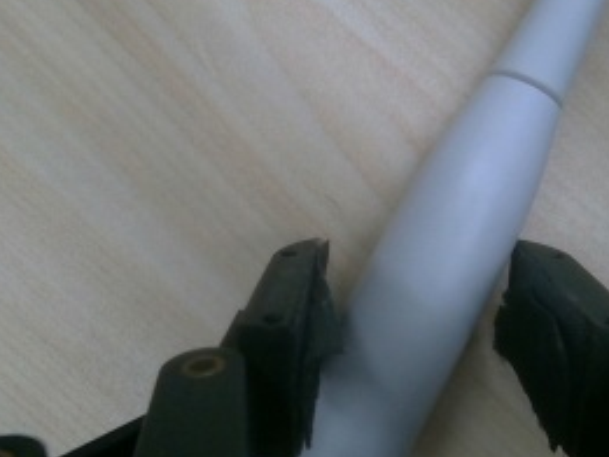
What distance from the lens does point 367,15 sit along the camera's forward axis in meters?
0.117

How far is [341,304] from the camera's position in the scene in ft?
0.384

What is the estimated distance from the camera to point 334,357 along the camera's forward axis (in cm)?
9.0

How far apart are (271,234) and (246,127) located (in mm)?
25

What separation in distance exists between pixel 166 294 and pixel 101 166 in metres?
0.033

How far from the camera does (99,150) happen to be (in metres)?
0.124

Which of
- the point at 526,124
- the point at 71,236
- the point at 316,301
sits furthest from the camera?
the point at 71,236

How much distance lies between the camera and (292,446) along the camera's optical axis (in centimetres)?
7.1

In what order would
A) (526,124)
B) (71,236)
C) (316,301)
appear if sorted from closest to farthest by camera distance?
1. (316,301)
2. (526,124)
3. (71,236)

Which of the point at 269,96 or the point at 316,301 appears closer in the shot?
the point at 316,301

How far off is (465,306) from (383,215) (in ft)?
0.117

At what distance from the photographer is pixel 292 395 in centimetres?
7.0

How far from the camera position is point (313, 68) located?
0.118 m

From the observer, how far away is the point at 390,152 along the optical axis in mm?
117

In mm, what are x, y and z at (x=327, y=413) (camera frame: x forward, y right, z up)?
(88, 4, -32)

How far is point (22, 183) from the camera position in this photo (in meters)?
0.126

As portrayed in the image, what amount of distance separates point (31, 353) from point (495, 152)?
0.384 feet

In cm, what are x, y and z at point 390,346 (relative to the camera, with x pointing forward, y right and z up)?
(8.8, 1.5, -2.1)

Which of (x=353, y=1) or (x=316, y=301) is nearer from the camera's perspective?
(x=316, y=301)

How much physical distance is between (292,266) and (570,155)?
7.4 cm

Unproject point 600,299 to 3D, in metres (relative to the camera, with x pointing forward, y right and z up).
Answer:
(0.069, 0.044, -0.010)
